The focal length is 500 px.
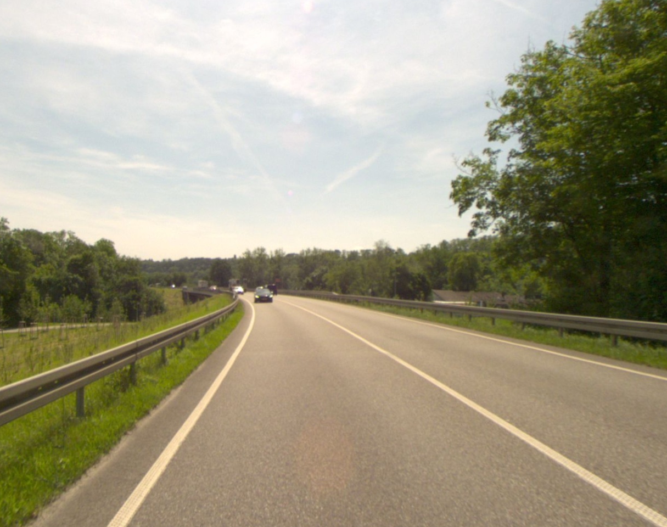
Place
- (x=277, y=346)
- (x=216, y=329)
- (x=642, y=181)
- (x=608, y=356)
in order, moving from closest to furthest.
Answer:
(x=608, y=356)
(x=277, y=346)
(x=642, y=181)
(x=216, y=329)

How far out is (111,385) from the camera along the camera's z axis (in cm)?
698

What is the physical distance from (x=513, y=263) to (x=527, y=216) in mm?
3192

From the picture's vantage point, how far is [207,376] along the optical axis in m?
9.17

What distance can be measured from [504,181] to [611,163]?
327 inches

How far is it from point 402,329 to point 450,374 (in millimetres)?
9455

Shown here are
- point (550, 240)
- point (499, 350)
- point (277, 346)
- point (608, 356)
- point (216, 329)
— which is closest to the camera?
point (608, 356)

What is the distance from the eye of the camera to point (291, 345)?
1421 cm

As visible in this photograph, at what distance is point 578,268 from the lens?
2218 centimetres

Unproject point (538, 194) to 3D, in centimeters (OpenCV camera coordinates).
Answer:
(939, -314, 2493)

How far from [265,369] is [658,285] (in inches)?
425

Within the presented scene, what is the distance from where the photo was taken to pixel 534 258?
2405 centimetres

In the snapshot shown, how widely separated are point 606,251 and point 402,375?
598 inches

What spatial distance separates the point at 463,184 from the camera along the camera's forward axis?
2463cm

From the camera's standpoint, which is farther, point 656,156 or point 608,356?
point 656,156

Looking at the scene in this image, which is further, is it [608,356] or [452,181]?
[452,181]

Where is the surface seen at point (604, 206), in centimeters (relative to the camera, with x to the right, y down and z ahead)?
(811, -167, 1637)

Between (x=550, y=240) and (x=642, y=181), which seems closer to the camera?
(x=642, y=181)

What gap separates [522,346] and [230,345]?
793 centimetres

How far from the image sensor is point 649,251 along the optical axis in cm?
1396

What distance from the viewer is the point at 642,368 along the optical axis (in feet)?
31.4

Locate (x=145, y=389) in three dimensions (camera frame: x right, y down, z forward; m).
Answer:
(-2.91, 1.93, 7.26)

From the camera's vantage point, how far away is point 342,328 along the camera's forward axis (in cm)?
1932
